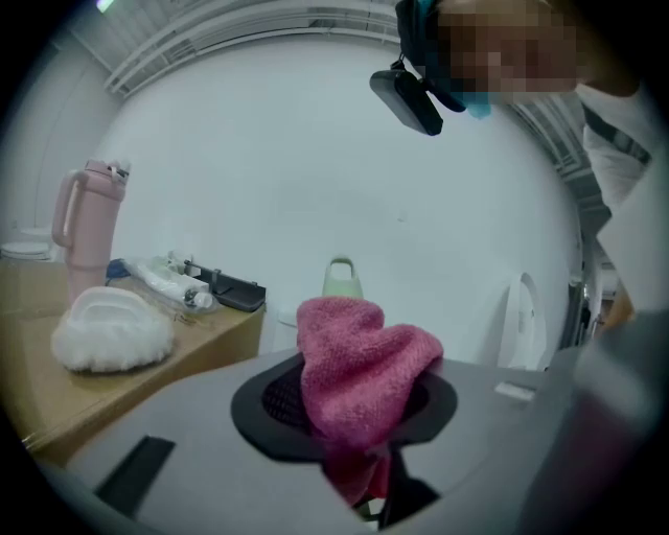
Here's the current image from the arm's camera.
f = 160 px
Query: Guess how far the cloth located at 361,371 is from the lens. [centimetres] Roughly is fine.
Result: 7 centimetres.
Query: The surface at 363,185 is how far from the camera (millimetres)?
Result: 513 millimetres.
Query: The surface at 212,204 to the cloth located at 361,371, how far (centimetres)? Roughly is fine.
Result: 70 centimetres.
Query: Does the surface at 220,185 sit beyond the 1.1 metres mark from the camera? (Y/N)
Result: N.
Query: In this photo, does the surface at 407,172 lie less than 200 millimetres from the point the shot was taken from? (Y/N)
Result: N.
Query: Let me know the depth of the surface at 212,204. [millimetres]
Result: 490 millimetres.
